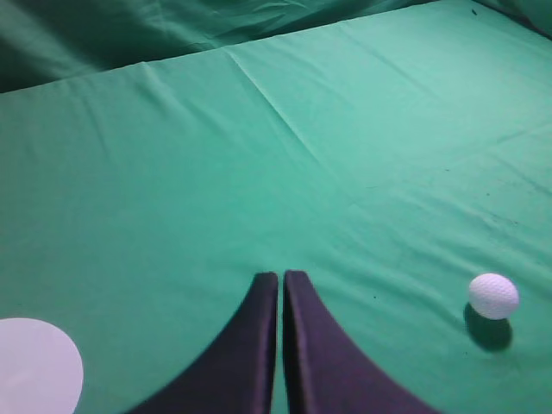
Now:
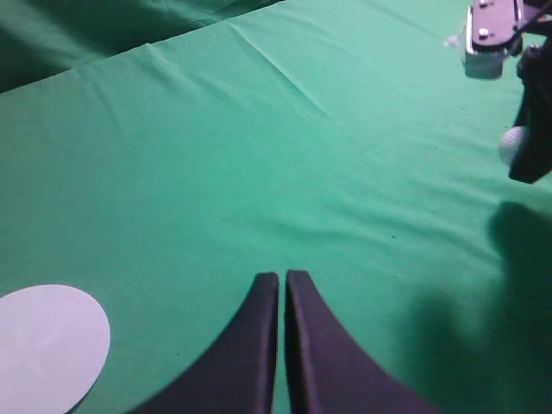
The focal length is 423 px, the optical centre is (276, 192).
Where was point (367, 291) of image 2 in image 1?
hidden
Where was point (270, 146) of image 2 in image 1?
[259, 187]
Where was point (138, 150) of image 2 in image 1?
[124, 176]
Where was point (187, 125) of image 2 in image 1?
[177, 155]
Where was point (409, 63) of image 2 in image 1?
[400, 116]
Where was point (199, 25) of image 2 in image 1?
[197, 49]
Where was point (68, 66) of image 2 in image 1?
[58, 77]
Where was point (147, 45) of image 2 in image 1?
[142, 63]
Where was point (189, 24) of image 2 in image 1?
[187, 47]
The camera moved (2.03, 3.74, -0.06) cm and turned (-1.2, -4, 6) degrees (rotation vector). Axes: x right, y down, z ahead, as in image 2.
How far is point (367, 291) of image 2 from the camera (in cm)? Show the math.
Same point in image 1: hidden, so can't triangulate
Depth by eye ≈ 35.8 cm
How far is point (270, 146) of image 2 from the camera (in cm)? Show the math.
Same point in image 1: (259, 187)
Lens distortion: small
Without the rotation = (259, 187) rotated by (1.2, 4, -6) degrees = (288, 178)
Disparity in y = 178 - 146 = 32 px
Pixels from centre = 178 - 192 = -14 px
Depth = (focal length × move down - pixels from centre × move ahead) / disparity = (423 × 3.74 - (-14) × (-0.06)) / 32 = (1582.02 - 0.84) / 32 = 1581.18 / 32 = 49.4 cm
